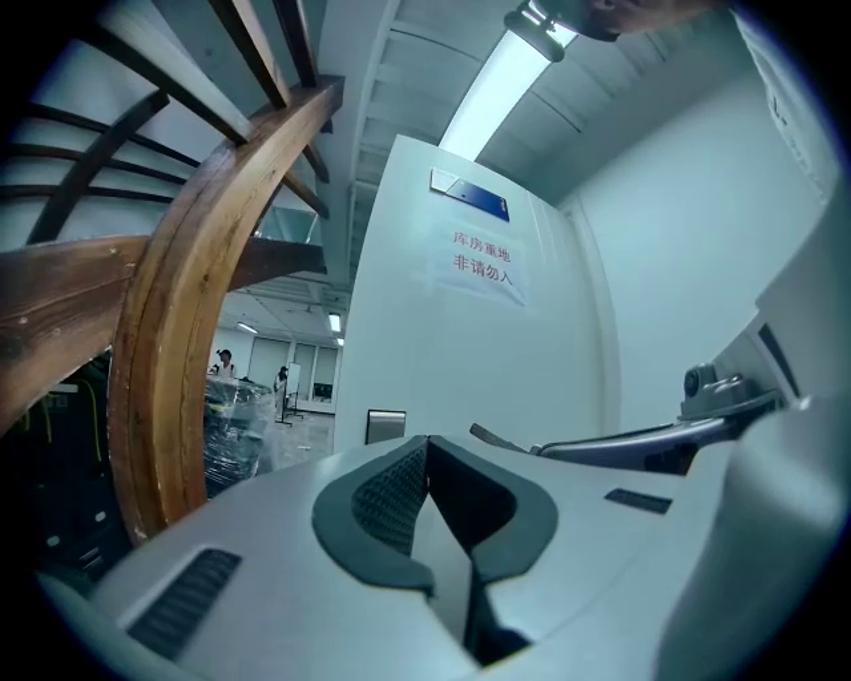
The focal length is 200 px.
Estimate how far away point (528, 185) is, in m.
1.044
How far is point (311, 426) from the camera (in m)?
3.999
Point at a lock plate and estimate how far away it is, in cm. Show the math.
Pixel: (386, 426)
Opposite edges: (365, 426), (405, 428)
Span in pixels = √((405 − 365)² + (428 − 426)²) = 40 px
Real span ≈ 7.3 cm
Distance = focal length × real span ÷ span in pixels = 200 × 7.3 ÷ 40 = 36.5 cm
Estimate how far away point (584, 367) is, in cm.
59.1
